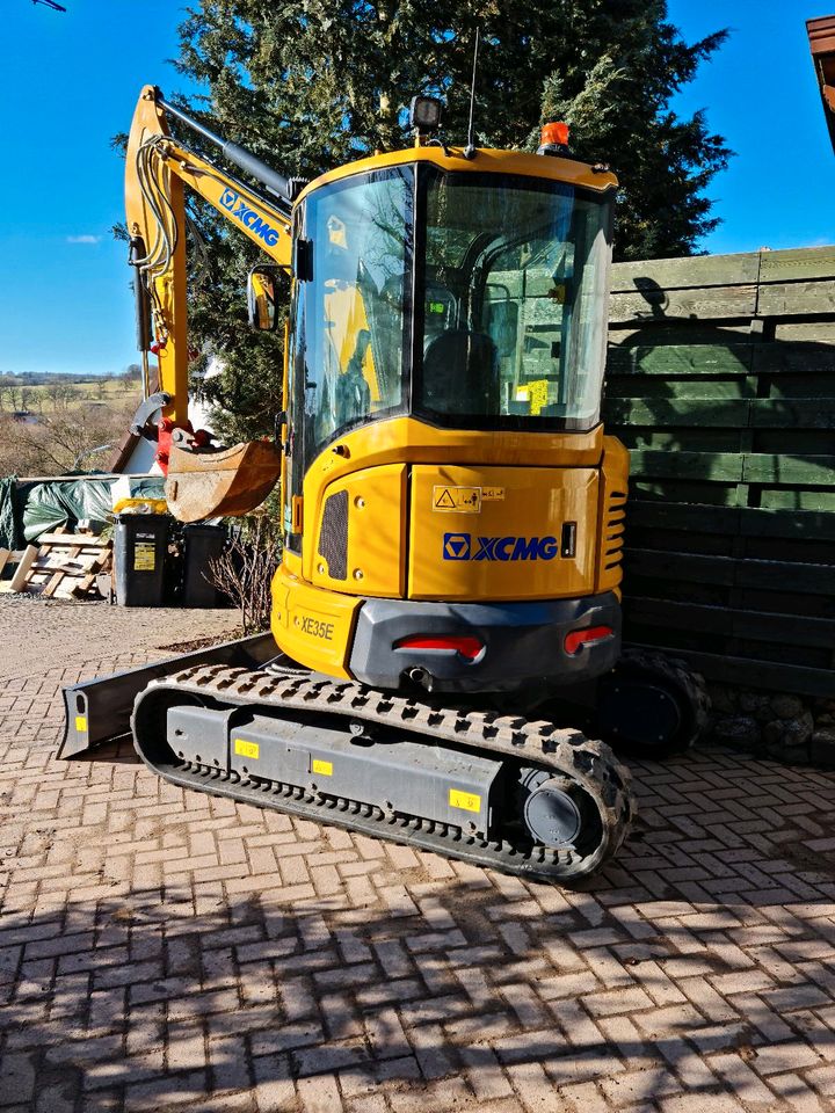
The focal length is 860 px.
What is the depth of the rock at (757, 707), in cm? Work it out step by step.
Edges: (738, 702), (772, 702)
Real span ≈ 22.7 cm
Apparent span = 772 - 738 = 34 px
Depth = focal length × real span / apparent span = 860 × 22.7 / 34 = 574.2 cm
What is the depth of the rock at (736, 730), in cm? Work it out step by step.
Edges: (713, 732), (760, 732)
Real span ≈ 31.4 cm
Apparent span = 760 - 713 = 47 px
Depth = focal length × real span / apparent span = 860 × 31.4 / 47 = 574.6 cm
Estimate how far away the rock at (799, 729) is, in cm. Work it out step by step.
Edges: (802, 711), (802, 745)
Real span ≈ 21.9 cm
Apparent span = 745 - 711 = 34 px
Depth = focal length × real span / apparent span = 860 × 21.9 / 34 = 553.9 cm
